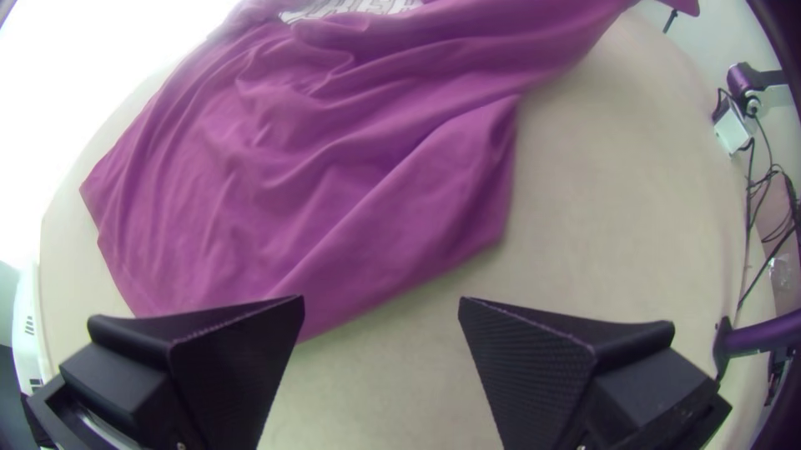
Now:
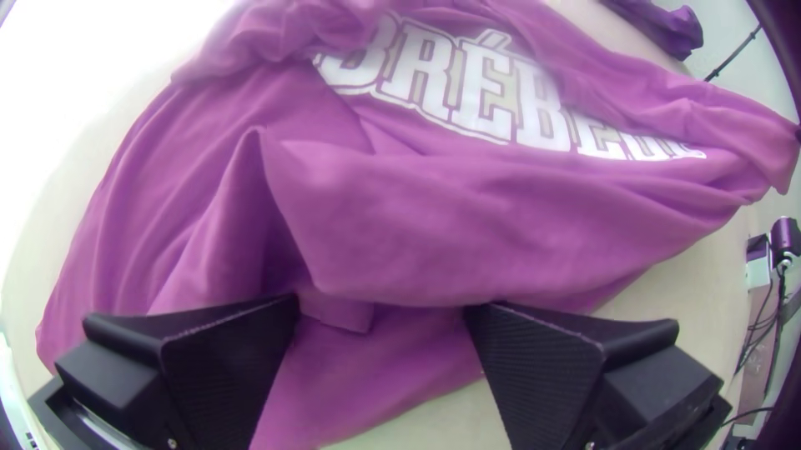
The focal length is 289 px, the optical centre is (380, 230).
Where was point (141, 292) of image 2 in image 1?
[176, 113]
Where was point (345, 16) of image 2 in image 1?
out of view
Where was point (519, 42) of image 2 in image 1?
out of view
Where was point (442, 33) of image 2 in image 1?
out of view
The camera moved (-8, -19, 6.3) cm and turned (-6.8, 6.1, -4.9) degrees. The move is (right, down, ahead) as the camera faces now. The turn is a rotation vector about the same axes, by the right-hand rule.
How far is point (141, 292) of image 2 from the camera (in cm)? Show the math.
In image 1: (176, 113)
Lens distortion: too large to triangulate
Estimated depth ~ 11.4 cm
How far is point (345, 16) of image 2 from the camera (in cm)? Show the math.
In image 1: out of view, so can't triangulate
Estimated depth ~ 12.6 cm
